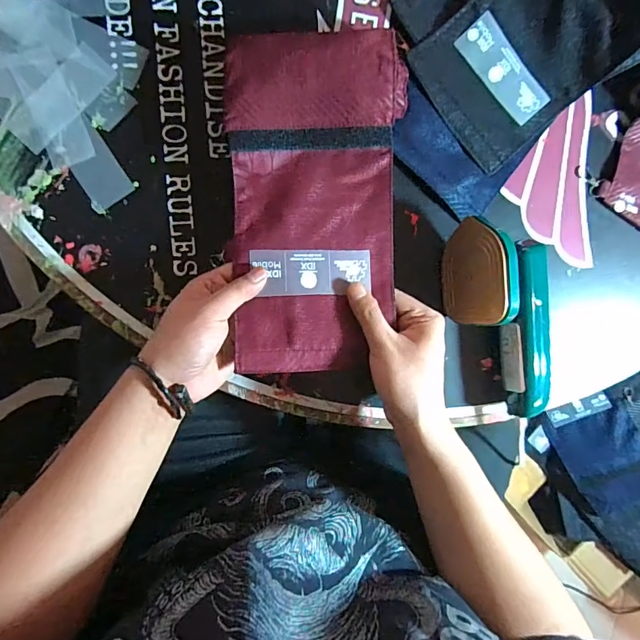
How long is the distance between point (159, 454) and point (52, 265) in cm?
20.0

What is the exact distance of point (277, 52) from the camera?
347mm

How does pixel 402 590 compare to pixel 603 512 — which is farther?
pixel 603 512

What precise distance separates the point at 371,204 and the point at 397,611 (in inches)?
12.29

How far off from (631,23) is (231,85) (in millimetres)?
349

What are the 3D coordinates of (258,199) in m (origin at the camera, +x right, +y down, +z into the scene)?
(-0.054, -0.105, 0.365)

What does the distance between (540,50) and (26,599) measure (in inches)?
23.88

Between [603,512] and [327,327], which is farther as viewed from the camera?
[603,512]

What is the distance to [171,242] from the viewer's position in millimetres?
394

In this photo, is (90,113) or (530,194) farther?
(530,194)

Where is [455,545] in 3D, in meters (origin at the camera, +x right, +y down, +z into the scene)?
(0.109, 0.182, 0.340)

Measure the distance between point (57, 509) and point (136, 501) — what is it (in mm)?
53

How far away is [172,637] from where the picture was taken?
9.78 inches

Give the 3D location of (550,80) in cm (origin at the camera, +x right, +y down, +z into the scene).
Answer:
(22.5, -23.4, 41.1)

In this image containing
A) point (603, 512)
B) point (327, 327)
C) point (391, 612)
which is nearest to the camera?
point (391, 612)

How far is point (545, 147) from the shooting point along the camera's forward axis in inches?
16.97

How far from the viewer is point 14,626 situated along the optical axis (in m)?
0.260

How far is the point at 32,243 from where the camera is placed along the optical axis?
0.382m

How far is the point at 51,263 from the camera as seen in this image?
38.2 centimetres

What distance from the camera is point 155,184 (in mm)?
391

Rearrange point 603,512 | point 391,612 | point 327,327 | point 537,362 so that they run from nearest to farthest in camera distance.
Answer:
1. point 391,612
2. point 327,327
3. point 537,362
4. point 603,512

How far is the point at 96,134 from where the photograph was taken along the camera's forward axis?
383mm

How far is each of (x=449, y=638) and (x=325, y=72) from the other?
42.6cm
